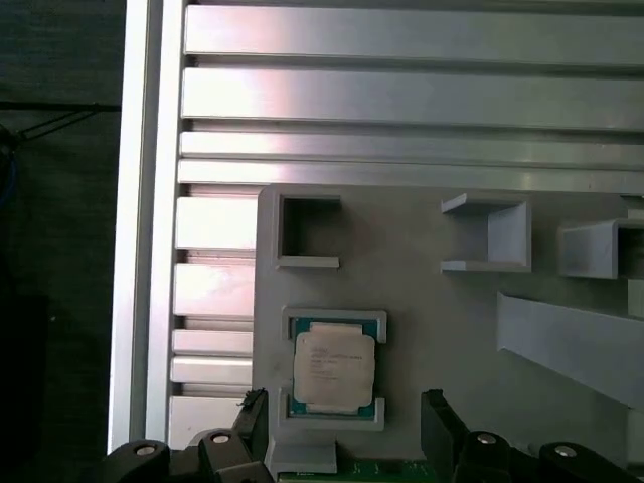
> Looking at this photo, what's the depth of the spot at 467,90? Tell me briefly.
It's about 24.1 centimeters away.
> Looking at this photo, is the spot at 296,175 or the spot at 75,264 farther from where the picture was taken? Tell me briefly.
the spot at 75,264
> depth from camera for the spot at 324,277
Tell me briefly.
I'd estimate 23.1 centimeters.
